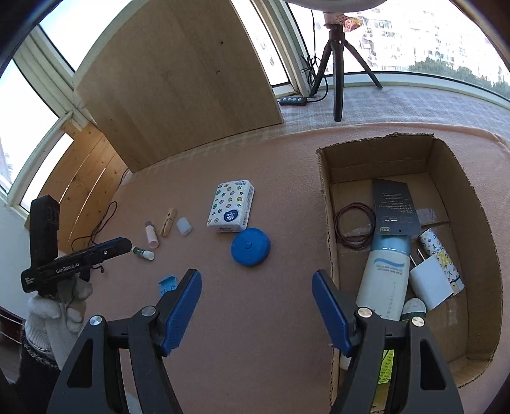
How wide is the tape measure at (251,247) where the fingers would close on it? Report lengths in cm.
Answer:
5 cm
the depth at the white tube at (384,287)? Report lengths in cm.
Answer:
14 cm
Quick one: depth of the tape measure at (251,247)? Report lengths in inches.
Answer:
9 in
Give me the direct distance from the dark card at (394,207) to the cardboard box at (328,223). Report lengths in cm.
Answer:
9 cm
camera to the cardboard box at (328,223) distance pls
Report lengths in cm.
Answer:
16 cm
